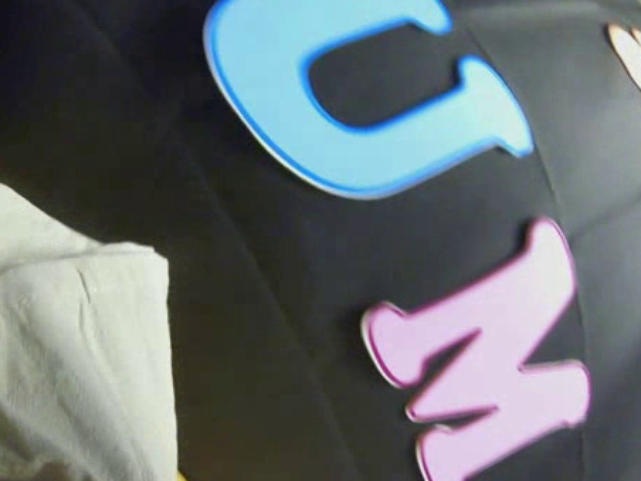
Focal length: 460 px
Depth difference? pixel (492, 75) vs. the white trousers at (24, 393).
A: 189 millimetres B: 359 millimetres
B
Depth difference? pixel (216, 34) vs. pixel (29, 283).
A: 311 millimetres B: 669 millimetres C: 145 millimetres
A
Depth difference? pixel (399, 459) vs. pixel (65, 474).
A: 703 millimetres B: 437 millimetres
B
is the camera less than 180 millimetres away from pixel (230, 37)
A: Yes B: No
B
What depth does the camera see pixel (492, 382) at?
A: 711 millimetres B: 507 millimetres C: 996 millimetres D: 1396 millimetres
B
